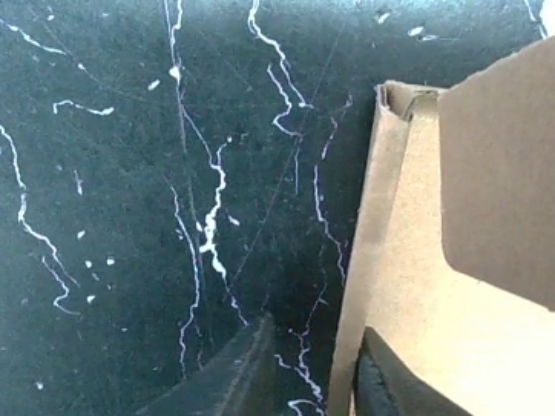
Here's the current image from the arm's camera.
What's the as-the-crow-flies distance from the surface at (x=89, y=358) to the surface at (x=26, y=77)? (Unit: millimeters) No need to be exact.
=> 70 mm.
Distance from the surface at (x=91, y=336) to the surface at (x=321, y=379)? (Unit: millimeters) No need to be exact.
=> 61 mm.
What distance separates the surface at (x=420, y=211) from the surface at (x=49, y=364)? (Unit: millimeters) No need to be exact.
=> 102 mm.
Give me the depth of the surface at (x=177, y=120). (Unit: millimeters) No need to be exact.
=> 140 mm.
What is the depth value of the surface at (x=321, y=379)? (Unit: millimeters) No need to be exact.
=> 160 mm.
